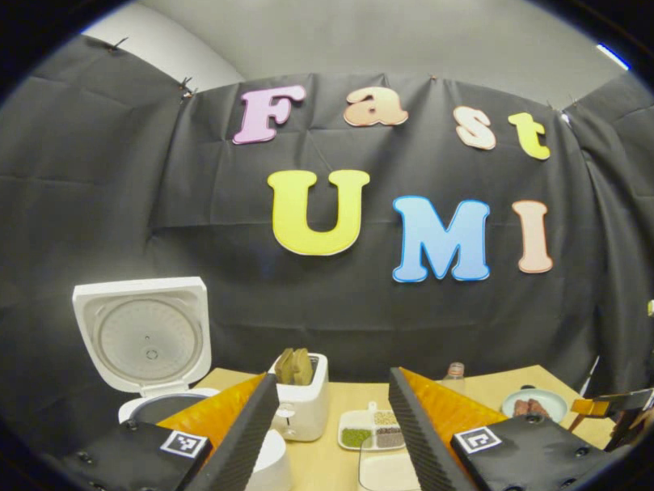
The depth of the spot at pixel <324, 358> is 619 mm.
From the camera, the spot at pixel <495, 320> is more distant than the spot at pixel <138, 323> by 411 mm.
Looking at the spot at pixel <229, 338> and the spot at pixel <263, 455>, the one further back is the spot at pixel <229, 338>.
